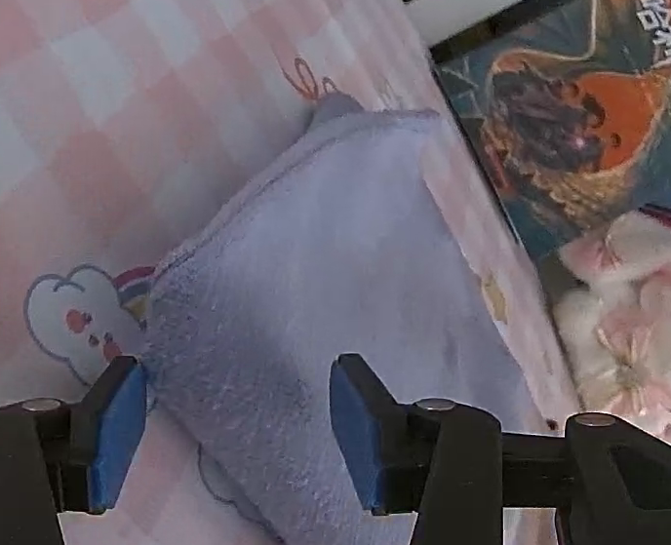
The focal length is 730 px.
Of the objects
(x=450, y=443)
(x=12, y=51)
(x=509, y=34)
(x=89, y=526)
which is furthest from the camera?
(x=509, y=34)

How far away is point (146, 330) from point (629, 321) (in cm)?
49.6

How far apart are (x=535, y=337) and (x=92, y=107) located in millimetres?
414

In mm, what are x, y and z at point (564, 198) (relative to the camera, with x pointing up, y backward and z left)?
(53, -533, -175)

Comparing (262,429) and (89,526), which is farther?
(262,429)

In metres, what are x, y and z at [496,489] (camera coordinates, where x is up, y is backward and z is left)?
(-0.026, -0.082, -0.019)

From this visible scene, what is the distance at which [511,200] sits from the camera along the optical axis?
538mm

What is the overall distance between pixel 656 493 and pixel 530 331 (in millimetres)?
447

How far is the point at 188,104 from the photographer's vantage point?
0.743ft

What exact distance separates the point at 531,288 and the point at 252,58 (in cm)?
35.5

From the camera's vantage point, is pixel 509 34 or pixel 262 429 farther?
pixel 509 34

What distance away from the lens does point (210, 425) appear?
0.579ft

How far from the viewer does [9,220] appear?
0.149m

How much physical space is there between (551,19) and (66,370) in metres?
0.468

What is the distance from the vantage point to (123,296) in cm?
17.4

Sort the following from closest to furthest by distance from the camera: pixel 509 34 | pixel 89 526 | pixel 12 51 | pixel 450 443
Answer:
pixel 450 443 → pixel 89 526 → pixel 12 51 → pixel 509 34

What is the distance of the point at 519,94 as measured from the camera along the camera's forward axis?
0.522m

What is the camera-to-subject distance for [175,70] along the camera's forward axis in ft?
0.745

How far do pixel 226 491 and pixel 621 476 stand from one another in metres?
0.119

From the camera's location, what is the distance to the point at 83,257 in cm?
16.6

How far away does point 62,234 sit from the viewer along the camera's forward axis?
16.2cm

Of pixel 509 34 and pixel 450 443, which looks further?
pixel 509 34

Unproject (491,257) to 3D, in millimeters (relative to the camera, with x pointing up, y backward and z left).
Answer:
(9, -486, -105)
